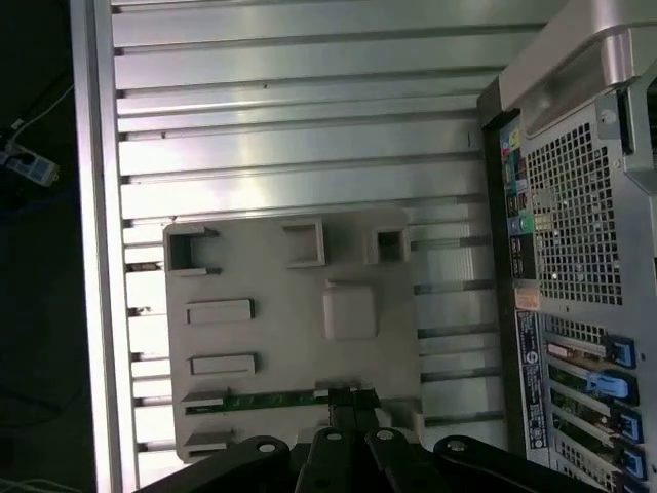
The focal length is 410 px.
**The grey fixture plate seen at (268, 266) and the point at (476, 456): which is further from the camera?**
the grey fixture plate seen at (268, 266)

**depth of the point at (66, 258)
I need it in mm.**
about 1148 millimetres

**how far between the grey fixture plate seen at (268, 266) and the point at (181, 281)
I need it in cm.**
about 7.7 centimetres

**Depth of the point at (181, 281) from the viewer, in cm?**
about 35.3 centimetres

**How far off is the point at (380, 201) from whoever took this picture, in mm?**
about 369 millimetres

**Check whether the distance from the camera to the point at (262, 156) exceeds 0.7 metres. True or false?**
false

